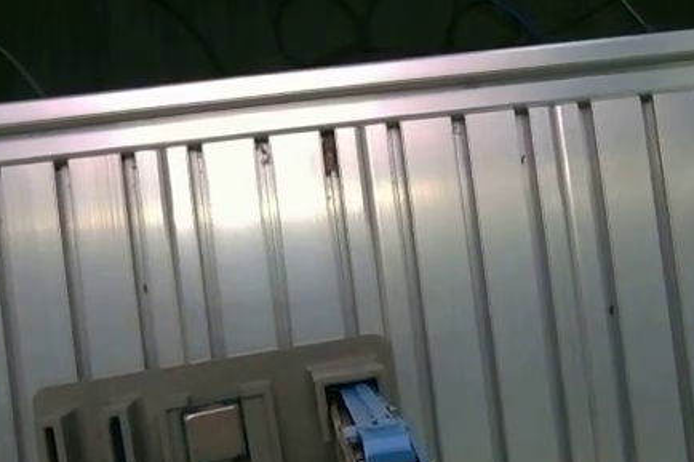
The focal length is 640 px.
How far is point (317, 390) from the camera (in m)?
0.334
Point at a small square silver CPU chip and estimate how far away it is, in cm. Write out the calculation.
Location: (215, 430)
Edges: (186, 440), (243, 431)
Span in the image = √((243 - 186)² + (440 - 431)²) = 58 px
Real span ≈ 3.2 cm
Depth = focal length × real span / span in the image = 640 × 3.2 / 58 = 35.3 cm
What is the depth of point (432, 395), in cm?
38.1
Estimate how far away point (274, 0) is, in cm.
122.0
